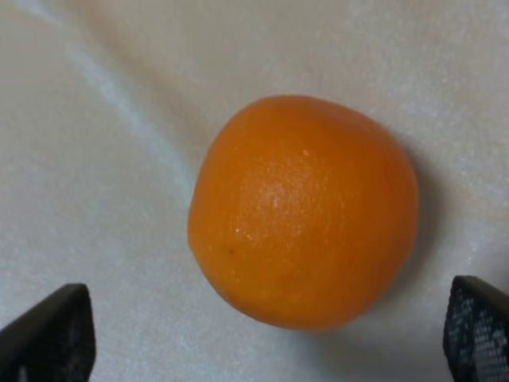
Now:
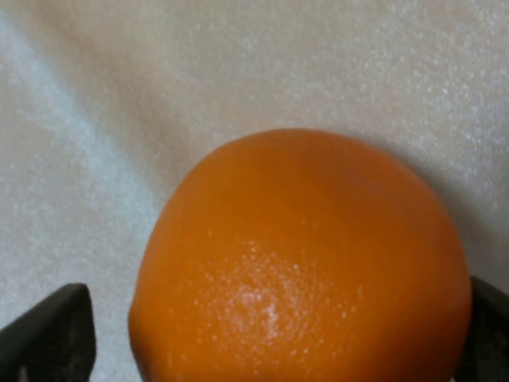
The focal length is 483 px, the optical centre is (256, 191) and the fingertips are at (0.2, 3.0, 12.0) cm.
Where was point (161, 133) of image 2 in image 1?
[186, 119]
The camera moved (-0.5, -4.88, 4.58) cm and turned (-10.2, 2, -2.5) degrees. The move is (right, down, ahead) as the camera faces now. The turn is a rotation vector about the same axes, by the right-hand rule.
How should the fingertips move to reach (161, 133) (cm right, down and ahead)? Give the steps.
Same point in image 1: (186, 119)
Lens distortion: small
Without the rotation = (186, 119) rotated by (10.2, -2, 2.5) degrees = (170, 23)
Shift in y = 23 - 133 = -110 px
Pixels from centre = 23 - 191 = -168 px
Depth = (focal length · move down - pixels from centre · move ahead) / shift = (483 · (-4.88) - (-168) · 4.58) / (-110) = (-2357.04 - (-769.44)) / (-110) = -1587.6 / (-110) = 14.4 cm
Right of the camera = (x - centre x) · depth / focal length = (161 - 256) · 14.4 / 483 = -2.8 cm
Down from the camera = (y - centre y) · depth / focal length = (133 - 191) · 14.4 / 483 = -1.7 cm
Offset = (right, down, depth) - fingertips = (-2.8, -1.7, 14.4) - (0.2, 3.0, 12.0) = (-3.0, -4.7, 2.4) cm
If I closed now, would that point be between the fingertips? no
